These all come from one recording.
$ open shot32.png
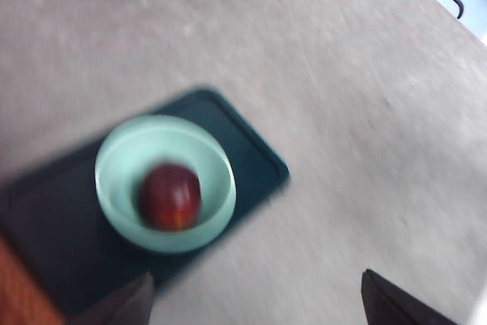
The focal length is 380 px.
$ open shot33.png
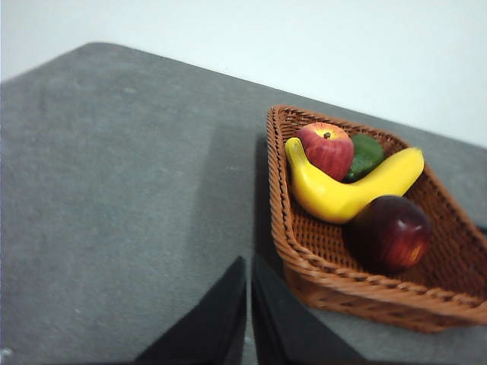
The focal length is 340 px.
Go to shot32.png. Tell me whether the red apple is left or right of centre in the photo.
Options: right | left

left

